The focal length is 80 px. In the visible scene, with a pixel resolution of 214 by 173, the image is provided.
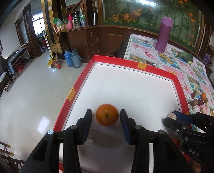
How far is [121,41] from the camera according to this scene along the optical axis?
116.0 centimetres

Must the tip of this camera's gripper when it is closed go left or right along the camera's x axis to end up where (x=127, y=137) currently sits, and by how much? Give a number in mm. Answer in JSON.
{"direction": "right", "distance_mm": 21}

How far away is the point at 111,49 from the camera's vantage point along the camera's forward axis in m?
1.34

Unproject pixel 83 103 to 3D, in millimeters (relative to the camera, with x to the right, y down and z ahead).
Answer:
(-43, 26, 153)

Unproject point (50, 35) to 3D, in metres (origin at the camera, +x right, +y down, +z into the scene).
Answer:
(-1.280, -1.246, 1.248)

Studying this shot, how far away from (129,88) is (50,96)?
1354 millimetres

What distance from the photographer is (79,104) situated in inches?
5.96

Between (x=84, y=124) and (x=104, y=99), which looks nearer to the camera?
(x=84, y=124)

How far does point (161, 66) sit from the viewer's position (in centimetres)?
26.0

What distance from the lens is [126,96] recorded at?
0.17 metres

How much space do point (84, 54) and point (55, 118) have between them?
1209mm

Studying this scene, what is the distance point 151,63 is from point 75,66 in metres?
1.46

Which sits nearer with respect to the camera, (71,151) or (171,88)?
(71,151)

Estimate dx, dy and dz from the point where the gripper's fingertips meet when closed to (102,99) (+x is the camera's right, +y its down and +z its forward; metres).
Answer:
(-0.006, -0.017, 0.030)

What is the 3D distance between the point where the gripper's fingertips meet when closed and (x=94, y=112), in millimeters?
25

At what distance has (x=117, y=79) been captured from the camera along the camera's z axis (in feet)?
0.64

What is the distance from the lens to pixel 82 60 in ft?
5.04

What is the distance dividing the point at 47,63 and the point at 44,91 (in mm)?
1123

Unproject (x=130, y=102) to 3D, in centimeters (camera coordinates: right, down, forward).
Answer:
(4.8, 2.5, 15.7)

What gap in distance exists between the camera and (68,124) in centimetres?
12.6

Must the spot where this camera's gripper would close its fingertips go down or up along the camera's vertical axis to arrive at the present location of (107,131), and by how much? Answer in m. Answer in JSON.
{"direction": "down", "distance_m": 0.033}

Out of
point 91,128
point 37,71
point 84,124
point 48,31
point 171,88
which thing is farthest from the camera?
point 37,71

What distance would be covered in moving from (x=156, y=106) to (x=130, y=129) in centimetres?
11.6

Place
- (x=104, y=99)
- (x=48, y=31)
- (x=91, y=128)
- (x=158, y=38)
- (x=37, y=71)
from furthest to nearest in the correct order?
(x=37, y=71) > (x=48, y=31) > (x=158, y=38) > (x=104, y=99) > (x=91, y=128)

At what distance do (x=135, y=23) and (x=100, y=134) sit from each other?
1422 millimetres

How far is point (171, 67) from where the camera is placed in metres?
0.26

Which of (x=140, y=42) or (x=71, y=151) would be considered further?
(x=140, y=42)
